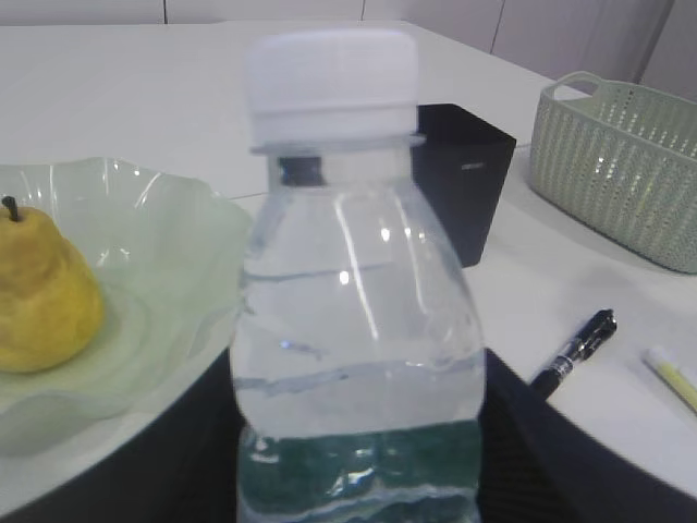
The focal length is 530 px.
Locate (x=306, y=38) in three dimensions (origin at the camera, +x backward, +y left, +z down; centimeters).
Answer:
(-9.0, 0.7, -3.4)

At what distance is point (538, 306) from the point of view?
37.4 centimetres

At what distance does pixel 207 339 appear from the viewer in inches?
11.96

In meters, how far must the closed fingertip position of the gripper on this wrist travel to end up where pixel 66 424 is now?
0.194

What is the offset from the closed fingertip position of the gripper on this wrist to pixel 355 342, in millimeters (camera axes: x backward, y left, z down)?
(27, 1, -14)

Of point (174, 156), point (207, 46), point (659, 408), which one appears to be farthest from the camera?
point (207, 46)

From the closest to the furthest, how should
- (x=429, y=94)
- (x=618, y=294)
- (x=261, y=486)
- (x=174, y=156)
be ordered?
(x=261, y=486)
(x=618, y=294)
(x=174, y=156)
(x=429, y=94)

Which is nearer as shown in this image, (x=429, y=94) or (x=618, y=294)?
(x=618, y=294)

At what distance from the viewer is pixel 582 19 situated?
140.6 centimetres

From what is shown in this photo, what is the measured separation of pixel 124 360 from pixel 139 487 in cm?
24.1

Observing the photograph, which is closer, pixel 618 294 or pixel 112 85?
pixel 618 294

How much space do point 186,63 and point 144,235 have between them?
452 mm

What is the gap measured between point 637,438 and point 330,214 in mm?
269

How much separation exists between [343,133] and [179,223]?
0.277 meters

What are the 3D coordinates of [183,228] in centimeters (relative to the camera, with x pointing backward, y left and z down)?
(-34.4, 10.6, -1.0)

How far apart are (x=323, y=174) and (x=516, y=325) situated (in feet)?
0.955

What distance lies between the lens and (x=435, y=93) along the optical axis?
0.761m

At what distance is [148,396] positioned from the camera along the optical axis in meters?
0.271

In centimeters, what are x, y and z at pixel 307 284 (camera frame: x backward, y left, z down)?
(-9.6, 0.7, 0.7)

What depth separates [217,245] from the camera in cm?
32.7

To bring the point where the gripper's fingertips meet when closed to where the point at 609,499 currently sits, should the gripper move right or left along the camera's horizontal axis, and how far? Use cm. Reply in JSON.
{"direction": "right", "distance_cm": 2.9}

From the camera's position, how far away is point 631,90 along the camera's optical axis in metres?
0.547

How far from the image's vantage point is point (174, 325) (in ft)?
1.028

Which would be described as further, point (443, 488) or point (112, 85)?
point (112, 85)

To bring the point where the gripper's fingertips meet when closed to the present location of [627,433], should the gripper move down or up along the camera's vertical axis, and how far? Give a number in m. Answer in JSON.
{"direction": "down", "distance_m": 0.069}

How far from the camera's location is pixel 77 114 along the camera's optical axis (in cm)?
54.9

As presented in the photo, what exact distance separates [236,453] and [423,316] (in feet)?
0.140
